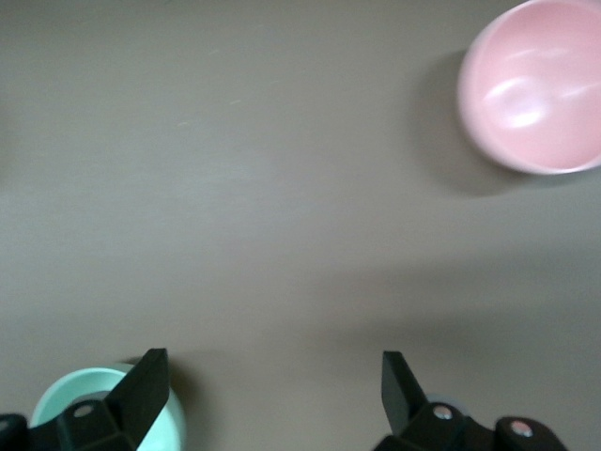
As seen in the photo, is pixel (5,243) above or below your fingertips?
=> above
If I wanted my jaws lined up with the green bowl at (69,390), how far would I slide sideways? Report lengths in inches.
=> 7.8 in to the left
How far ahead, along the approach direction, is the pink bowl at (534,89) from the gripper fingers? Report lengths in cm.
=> 17.2 cm
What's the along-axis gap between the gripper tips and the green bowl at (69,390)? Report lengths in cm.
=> 15.2 cm
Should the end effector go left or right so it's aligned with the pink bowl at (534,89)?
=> right
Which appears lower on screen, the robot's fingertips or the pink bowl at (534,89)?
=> the robot's fingertips
